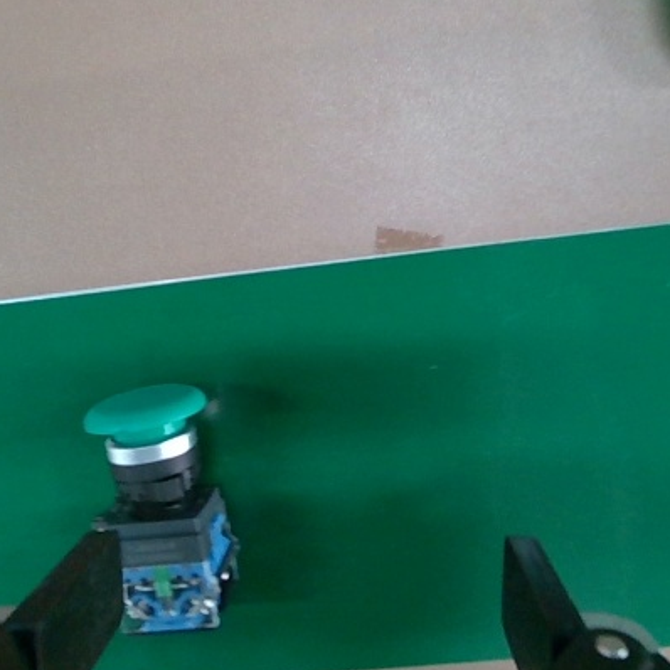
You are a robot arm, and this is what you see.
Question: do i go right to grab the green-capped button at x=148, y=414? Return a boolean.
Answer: false

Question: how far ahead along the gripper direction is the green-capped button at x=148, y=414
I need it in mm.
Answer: 49 millimeters

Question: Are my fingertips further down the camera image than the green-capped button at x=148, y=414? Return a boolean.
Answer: true

